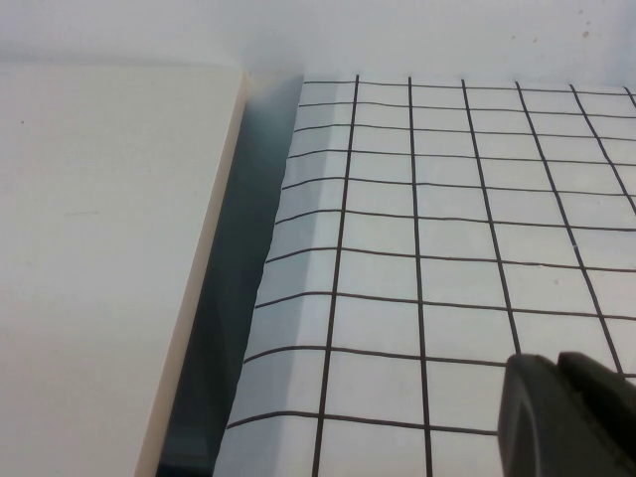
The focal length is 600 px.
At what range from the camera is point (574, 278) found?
0.40 m

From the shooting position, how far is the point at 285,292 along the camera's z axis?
0.39 meters

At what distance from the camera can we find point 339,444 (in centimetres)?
30.5

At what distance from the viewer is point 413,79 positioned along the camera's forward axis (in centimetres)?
60.6

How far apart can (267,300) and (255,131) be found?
295 mm

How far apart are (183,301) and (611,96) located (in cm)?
47.5

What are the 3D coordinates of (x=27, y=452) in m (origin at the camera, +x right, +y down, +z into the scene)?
(-0.135, 0.096, 0.281)

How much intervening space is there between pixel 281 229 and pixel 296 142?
0.365ft

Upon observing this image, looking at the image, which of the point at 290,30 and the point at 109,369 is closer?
the point at 109,369

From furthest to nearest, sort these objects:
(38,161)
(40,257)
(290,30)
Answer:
(290,30)
(38,161)
(40,257)

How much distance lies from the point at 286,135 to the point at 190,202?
0.23m

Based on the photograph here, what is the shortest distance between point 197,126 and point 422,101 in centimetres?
21.5

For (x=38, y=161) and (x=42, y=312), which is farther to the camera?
(x=38, y=161)

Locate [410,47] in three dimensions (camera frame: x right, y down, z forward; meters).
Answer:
(0.087, -0.190, 0.584)

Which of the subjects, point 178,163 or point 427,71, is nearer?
point 178,163

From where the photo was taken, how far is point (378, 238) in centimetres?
42.4

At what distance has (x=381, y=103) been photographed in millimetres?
573

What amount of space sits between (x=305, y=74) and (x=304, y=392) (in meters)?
0.37

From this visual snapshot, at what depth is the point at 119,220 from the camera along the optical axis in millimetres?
413

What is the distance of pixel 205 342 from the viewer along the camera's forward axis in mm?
732

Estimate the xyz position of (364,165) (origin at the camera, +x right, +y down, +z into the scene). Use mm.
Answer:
(36, -64, 491)

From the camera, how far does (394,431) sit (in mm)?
312

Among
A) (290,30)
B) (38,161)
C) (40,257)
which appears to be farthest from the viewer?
(290,30)
